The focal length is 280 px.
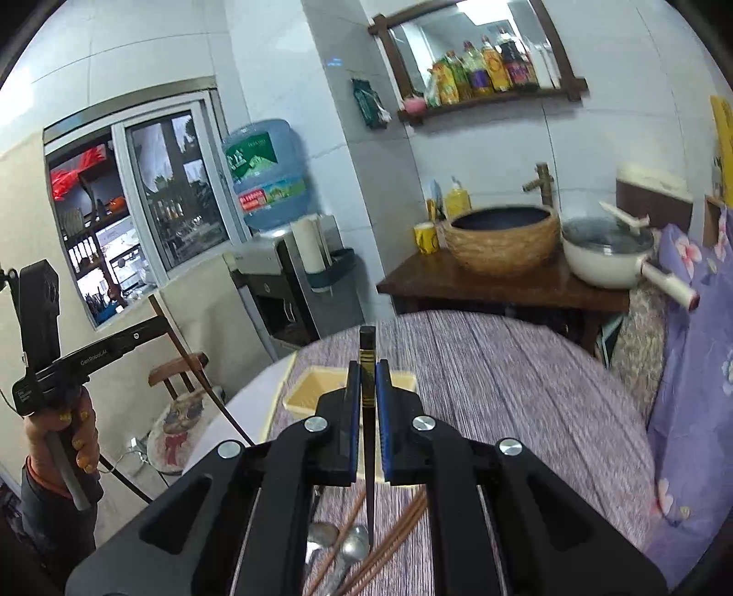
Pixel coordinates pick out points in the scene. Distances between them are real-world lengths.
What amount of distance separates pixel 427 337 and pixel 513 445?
0.550 metres

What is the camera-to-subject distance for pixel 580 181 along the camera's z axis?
0.737 m

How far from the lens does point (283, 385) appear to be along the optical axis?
573mm

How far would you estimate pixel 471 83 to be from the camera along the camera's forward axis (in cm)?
74.1

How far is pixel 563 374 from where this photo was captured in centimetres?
38.0

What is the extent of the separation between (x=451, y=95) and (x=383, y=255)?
0.669m

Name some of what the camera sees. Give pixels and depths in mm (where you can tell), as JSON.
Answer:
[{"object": "dark chopstick", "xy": [366, 353]}, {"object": "utensil holder", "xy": [311, 390], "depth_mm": 339}]

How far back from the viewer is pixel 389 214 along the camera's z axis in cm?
101.1

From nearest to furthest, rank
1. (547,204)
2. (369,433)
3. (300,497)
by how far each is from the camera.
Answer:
(300,497), (369,433), (547,204)

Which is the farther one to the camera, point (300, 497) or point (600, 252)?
point (600, 252)

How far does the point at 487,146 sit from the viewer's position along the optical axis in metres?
0.906

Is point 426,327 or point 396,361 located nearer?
point 396,361

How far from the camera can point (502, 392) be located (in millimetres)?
402

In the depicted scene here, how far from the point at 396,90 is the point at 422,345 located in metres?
1.062

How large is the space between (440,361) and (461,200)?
75.8 cm

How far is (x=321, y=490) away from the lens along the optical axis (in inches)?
13.01

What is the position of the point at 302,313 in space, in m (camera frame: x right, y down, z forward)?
(-0.219, 0.058, 0.954)

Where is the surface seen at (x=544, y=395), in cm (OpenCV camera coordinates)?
(28.4, 15.6, 36.2)
